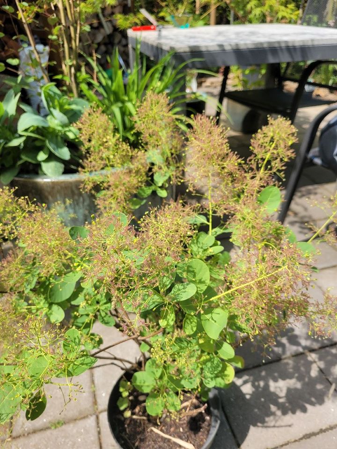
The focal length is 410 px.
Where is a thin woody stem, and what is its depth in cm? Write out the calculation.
Pixel: (245, 285)
Edges: (204, 301), (285, 267)
Apparent span = sqrt((285 - 204)^2 + (301 - 267)^2) = 88 px
Physical span ≈ 14.0 cm
Distance = focal length * physical span / apparent span = 410 * 14.0 / 88 = 65.2 cm
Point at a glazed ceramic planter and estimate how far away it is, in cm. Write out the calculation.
Pixel: (71, 196)
Edges: (10, 185), (169, 199)
Apparent span = sqrt((169 - 10)^2 + (199 - 185)^2) = 160 px
Physical span ≈ 44.6 cm
Distance = focal length * physical span / apparent span = 410 * 44.6 / 160 = 114.3 cm
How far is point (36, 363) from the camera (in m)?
0.620
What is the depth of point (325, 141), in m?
1.259
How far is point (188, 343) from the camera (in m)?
0.746
